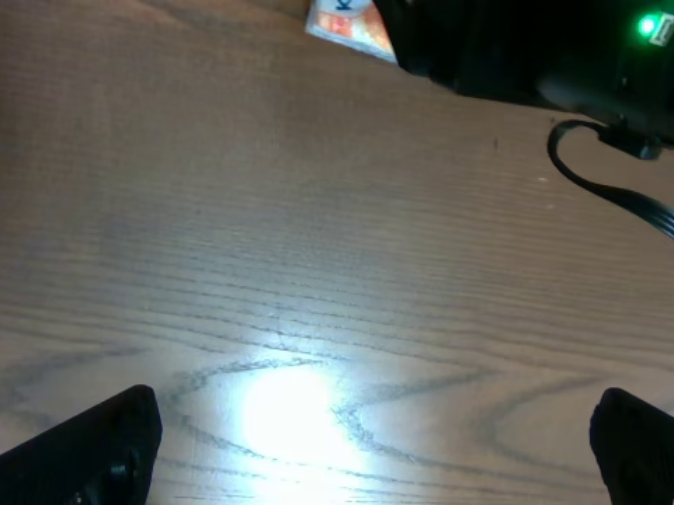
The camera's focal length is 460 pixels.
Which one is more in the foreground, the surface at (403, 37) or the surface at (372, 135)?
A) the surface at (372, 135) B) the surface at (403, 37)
B
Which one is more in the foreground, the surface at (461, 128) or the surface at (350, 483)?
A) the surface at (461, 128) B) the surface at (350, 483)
A
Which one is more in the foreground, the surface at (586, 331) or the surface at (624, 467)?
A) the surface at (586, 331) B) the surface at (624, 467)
B
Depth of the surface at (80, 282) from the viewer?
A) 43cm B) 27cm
B
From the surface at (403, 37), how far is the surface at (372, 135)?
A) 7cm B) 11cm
B
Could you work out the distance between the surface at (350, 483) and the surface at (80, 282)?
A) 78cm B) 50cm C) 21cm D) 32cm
C
